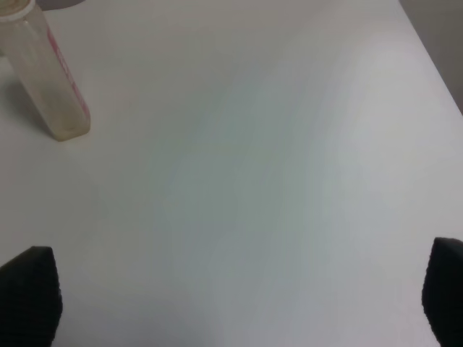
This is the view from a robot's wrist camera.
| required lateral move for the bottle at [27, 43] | left |
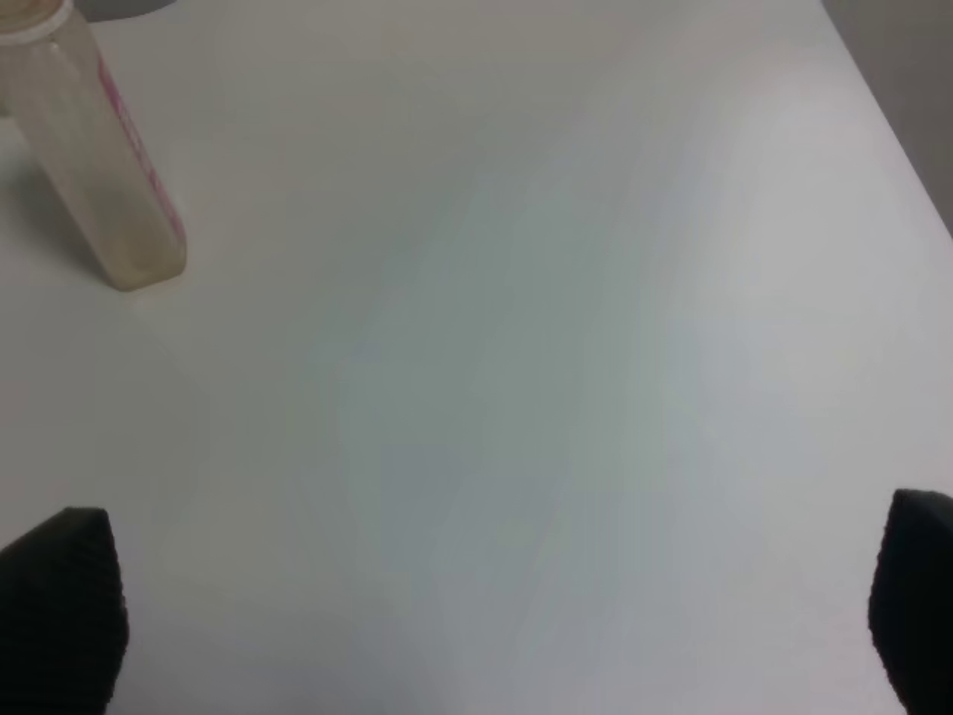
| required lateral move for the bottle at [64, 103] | left |
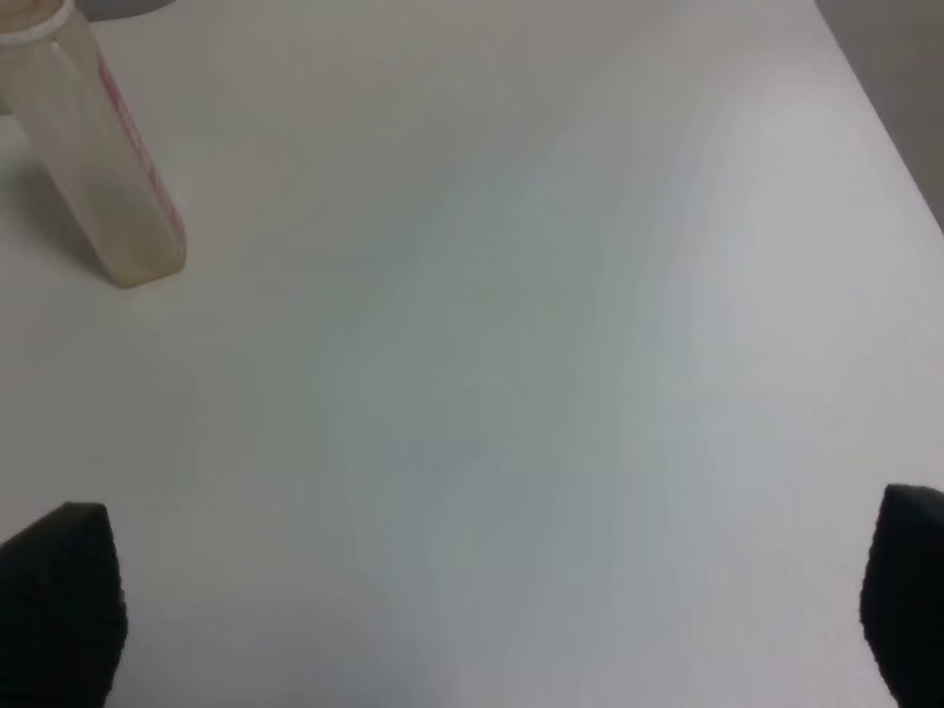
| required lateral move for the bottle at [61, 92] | left |
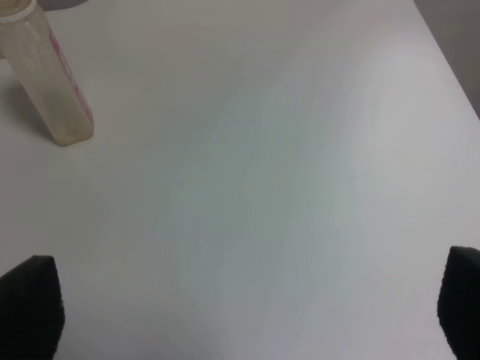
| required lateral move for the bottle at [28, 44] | left |
